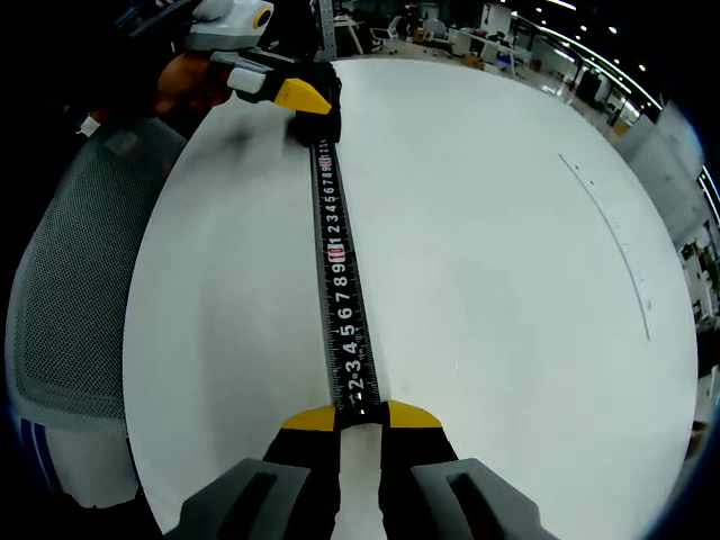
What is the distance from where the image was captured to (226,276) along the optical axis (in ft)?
0.52

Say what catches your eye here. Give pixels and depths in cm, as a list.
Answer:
- blade (339, 282): 13.2 cm

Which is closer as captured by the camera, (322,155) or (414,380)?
(414,380)

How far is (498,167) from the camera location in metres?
0.20

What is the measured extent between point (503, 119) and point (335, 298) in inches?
14.95

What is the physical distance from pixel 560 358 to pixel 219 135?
0.46m

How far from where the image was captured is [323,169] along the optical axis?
0.18m

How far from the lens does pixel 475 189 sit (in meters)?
0.19

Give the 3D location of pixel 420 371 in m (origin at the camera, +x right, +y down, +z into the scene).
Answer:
(0.034, 0.051, 0.133)

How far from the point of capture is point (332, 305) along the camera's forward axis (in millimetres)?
127

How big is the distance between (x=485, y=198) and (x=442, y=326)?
0.13 m

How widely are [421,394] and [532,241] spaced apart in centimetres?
16.0

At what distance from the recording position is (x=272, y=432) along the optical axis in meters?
0.12

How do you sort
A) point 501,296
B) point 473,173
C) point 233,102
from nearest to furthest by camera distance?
point 501,296, point 473,173, point 233,102

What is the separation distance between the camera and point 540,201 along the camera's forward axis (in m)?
0.19

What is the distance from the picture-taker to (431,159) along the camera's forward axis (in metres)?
0.20

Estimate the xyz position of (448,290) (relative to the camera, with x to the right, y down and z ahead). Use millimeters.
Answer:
(57, 3, 152)

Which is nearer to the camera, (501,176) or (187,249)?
(187,249)
